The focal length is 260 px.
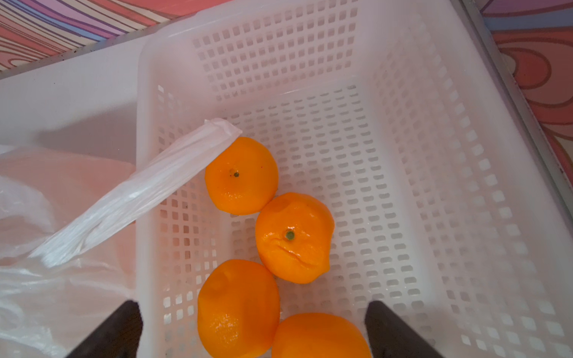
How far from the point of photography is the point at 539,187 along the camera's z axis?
18.2 cm

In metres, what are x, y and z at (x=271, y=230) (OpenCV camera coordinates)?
(-0.015, 0.043, 0.228)

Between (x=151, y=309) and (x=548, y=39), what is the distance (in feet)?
1.51

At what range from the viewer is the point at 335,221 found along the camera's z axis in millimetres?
280

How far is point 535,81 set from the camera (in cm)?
33.8

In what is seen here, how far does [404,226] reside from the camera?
276 millimetres

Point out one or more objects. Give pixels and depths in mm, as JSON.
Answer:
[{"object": "white perforated plastic basket", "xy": [452, 179], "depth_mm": 226}]

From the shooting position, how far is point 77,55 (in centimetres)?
39.4

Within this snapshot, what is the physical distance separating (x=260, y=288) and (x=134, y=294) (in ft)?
0.32

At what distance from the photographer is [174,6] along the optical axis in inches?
15.04

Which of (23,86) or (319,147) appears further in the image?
(23,86)

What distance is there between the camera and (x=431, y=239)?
258mm

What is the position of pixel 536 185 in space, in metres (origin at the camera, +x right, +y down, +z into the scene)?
(0.153, 0.003, 0.182)

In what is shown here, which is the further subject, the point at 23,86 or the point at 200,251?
the point at 23,86

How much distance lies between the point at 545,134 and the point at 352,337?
1.058 feet

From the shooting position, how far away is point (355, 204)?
0.28 meters

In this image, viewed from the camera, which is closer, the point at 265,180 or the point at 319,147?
the point at 265,180

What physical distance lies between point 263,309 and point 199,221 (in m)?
0.10
